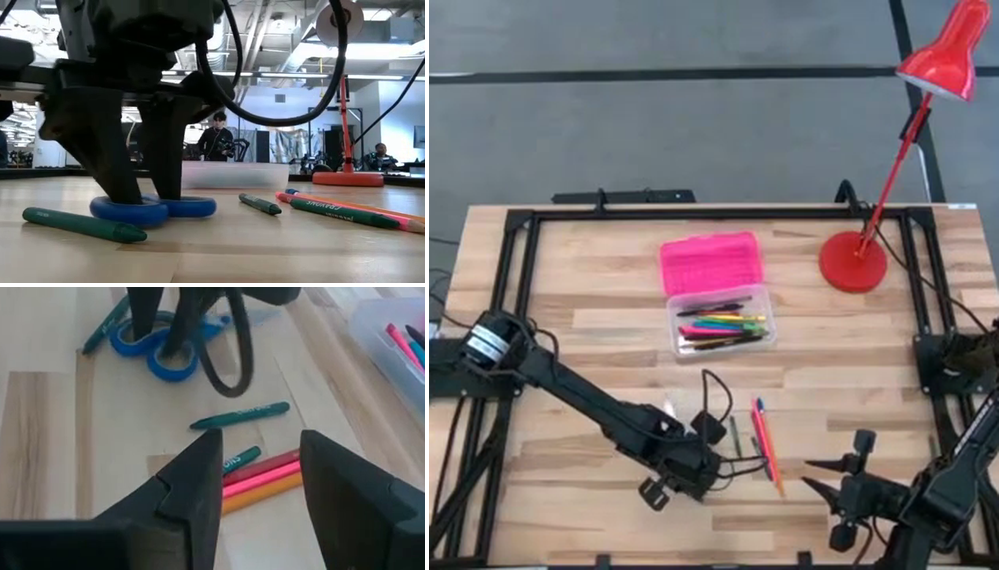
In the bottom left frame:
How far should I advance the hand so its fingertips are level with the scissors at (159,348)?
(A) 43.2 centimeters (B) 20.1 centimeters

B

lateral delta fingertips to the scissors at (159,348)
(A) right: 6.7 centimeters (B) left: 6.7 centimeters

B

